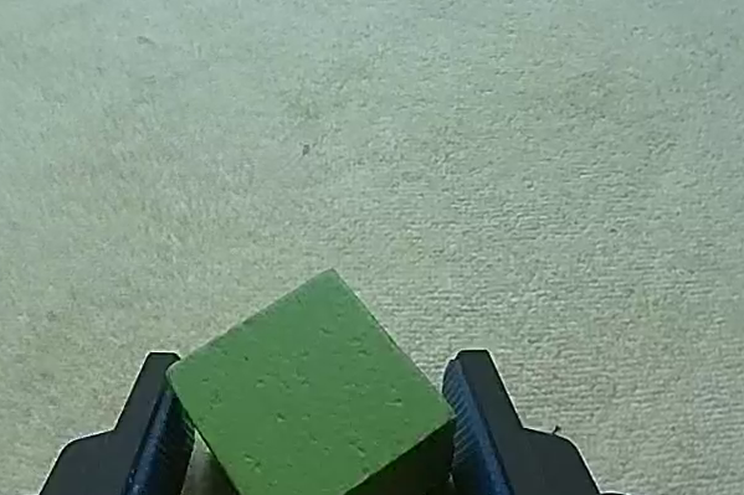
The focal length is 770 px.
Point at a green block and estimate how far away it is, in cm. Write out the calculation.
Pixel: (313, 413)
Opposite edges: (229, 476), (407, 356)
Size in pixels = sqrt((407 - 229)^2 + (476 - 356)^2) = 215 px
Physical size: about 3.2 cm
Distance = focal length * physical size / size in pixels = 770 * 3.2 / 215 = 11.5 cm
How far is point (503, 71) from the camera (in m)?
0.206
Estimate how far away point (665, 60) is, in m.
0.202
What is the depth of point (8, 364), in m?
0.164
